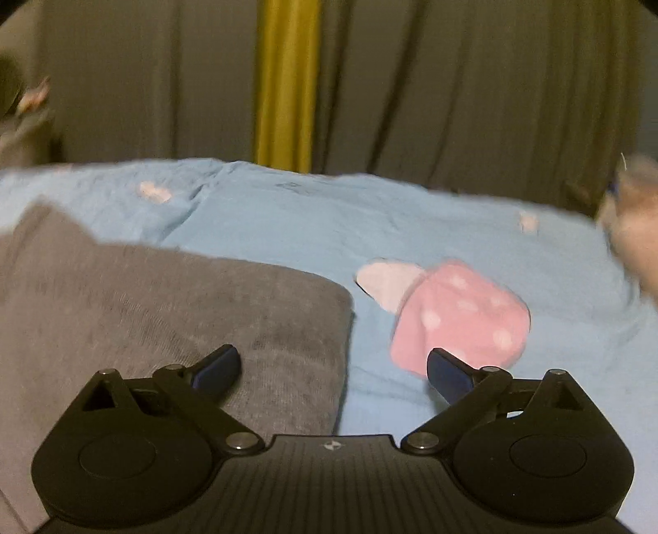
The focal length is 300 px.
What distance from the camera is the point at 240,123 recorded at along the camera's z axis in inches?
40.35

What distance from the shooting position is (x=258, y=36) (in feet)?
2.780

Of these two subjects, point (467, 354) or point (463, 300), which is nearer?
point (467, 354)

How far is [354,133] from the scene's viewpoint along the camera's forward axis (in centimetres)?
104.1

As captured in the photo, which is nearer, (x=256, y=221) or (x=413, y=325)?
(x=413, y=325)

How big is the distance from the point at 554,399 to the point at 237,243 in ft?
0.836

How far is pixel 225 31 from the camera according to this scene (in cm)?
82.6

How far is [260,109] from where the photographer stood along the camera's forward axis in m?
0.989

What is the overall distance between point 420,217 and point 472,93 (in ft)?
2.979

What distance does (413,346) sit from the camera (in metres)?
0.182

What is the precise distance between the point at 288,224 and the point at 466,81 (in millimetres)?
1021

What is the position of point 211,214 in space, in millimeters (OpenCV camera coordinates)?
(-130, -66, 310)

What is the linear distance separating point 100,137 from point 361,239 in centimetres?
153.9

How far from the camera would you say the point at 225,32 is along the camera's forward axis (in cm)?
82.9

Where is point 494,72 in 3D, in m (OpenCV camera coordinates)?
(0.599, -0.747, 0.826)

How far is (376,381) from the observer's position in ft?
0.530

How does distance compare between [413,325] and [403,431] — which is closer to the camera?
[403,431]

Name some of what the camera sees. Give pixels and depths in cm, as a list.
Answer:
- yellow strip (287, 82): 90.2 cm
